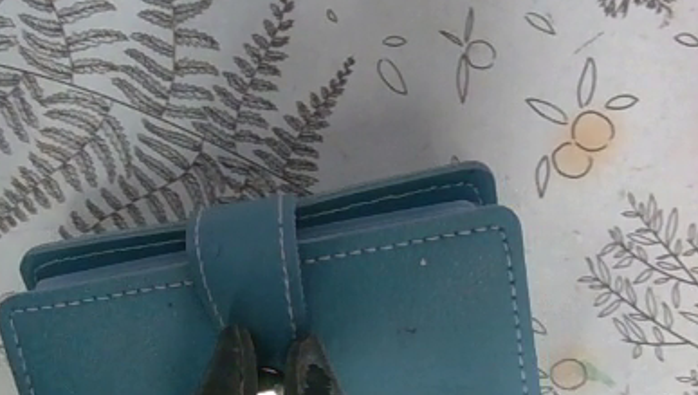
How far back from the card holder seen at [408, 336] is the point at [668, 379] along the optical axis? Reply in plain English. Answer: The depth gap between the card holder seen at [408, 336] and the farther point at [668, 379] is 41 mm.
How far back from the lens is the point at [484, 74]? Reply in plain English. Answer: Looking through the camera, the point at [484, 74] is about 189 mm away.
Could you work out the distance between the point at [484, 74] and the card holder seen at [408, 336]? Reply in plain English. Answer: The actual distance between the point at [484, 74] and the card holder seen at [408, 336] is close to 70 mm.
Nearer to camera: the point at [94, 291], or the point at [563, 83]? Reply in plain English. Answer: In the comparison between the point at [94, 291] and the point at [563, 83], the closer to the camera is the point at [94, 291].
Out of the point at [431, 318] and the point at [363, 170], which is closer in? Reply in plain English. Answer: Out of the point at [431, 318] and the point at [363, 170], closest to the camera is the point at [431, 318].
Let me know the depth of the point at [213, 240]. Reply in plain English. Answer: The distance between the lens and the point at [213, 240] is 146 mm.
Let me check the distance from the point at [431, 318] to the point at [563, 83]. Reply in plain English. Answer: The distance from the point at [431, 318] to the point at [563, 83] is 70 mm.
